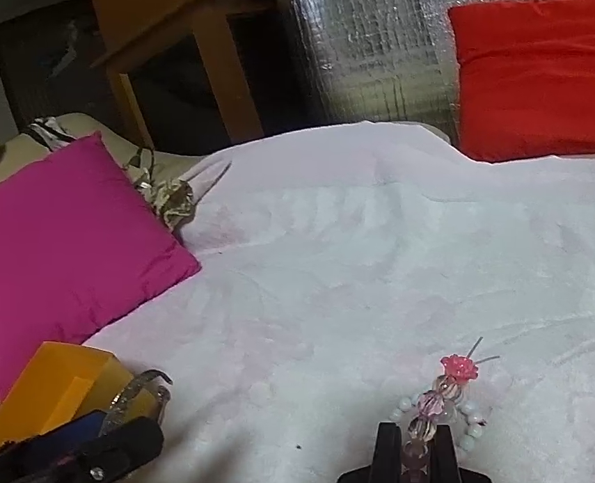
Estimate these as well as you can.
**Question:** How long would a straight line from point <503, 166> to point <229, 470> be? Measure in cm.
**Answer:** 51.8 cm

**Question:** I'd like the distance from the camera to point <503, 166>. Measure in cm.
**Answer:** 55.3 cm

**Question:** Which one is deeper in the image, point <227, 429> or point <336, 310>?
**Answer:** point <336, 310>

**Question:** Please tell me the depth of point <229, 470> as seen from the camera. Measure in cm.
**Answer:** 26.4 cm

